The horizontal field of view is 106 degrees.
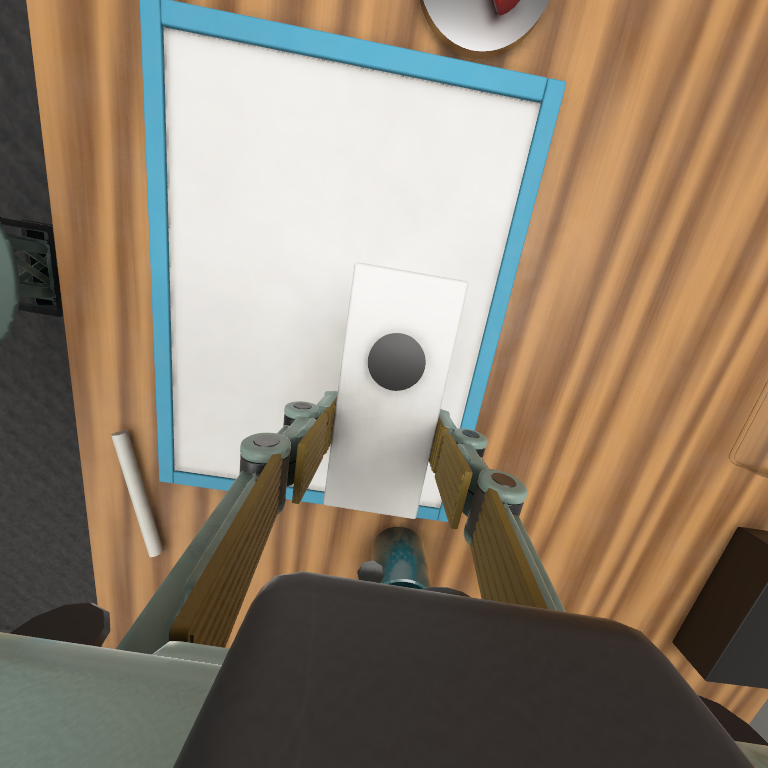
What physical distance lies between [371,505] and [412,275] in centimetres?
16.1

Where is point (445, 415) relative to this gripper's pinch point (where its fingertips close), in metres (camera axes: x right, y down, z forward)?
(0.045, -0.011, 0.005)

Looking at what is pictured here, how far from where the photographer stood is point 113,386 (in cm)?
34.7

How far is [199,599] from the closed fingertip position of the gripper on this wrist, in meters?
0.147

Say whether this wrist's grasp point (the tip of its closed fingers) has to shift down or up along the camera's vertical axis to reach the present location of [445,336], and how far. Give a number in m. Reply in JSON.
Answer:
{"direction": "up", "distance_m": 0.063}

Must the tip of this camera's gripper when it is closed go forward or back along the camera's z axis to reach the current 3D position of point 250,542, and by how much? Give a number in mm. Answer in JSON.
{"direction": "back", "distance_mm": 112}

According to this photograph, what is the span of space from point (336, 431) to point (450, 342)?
0.096 metres

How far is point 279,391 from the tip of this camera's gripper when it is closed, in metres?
0.186

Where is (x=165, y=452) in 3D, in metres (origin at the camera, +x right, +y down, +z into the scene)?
(-0.270, 0.085, 0.355)

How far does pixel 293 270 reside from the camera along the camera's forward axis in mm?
306

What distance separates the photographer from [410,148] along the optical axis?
0.277m

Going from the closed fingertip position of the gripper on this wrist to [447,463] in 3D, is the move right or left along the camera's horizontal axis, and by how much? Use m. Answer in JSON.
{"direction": "right", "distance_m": 0.036}

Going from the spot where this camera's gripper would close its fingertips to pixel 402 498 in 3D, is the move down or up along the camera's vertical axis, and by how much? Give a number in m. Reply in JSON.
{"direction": "down", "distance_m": 0.050}

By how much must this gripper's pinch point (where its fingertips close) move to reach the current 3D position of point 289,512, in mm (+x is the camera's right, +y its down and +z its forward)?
(-129, 142, 190)

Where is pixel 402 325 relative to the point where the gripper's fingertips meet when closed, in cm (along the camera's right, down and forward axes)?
(1.2, -7.0, -2.4)

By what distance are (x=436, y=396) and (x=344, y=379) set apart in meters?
0.061

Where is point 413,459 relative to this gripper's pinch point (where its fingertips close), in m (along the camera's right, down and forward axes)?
(0.021, 0.019, -0.002)

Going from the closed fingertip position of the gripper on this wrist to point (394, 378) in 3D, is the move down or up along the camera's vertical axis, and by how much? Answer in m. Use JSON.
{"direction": "up", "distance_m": 0.037}

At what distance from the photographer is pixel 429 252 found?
301 mm

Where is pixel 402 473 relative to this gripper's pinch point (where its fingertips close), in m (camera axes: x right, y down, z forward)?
(0.013, 0.030, 0.001)
